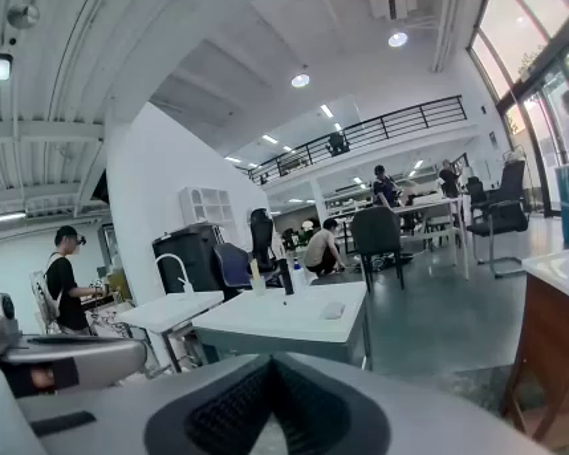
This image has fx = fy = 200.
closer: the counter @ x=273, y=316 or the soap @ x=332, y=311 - The soap
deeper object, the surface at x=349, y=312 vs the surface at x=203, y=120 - The surface at x=203, y=120
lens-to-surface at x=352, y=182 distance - 20.4 feet
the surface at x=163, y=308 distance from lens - 3.4 feet
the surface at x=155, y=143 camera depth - 8.8 feet
